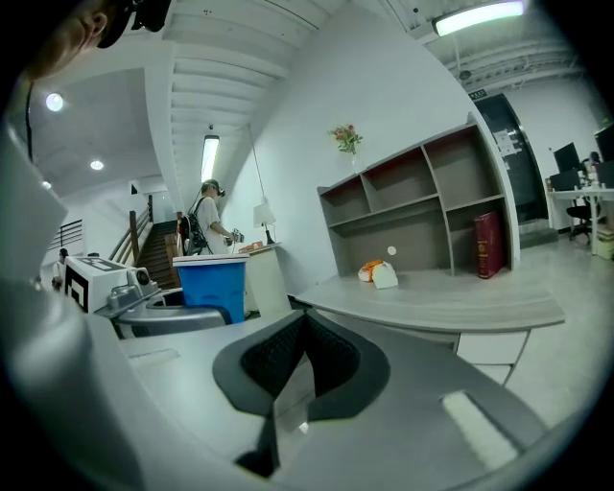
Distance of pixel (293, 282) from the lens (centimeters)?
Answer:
167.5 cm
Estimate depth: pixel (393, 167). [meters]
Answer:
0.634 m
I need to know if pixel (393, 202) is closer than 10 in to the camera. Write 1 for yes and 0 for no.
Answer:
0
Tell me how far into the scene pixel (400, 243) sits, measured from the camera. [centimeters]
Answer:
70.3 cm
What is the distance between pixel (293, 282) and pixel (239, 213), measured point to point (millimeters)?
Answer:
1889 mm
